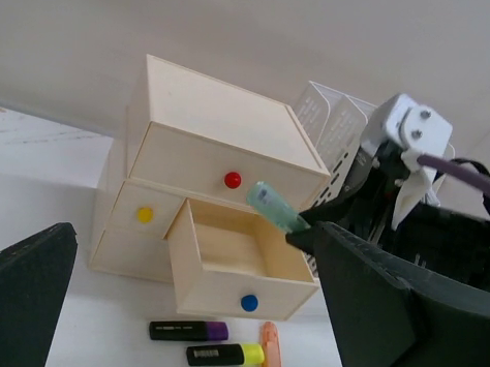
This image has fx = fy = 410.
Q1. To push the small blue knob at column 249, row 302 away from the purple-capped highlighter at column 164, row 330, should I put my hand on the right or left side of the small blue knob at column 249, row 302, as seen from the camera?
A1. left

Q2. In a left-right mirrored copy of the photo, which side of the purple-capped highlighter at column 164, row 330 is the small blue knob at column 249, row 302 on, left or right?
A2. left

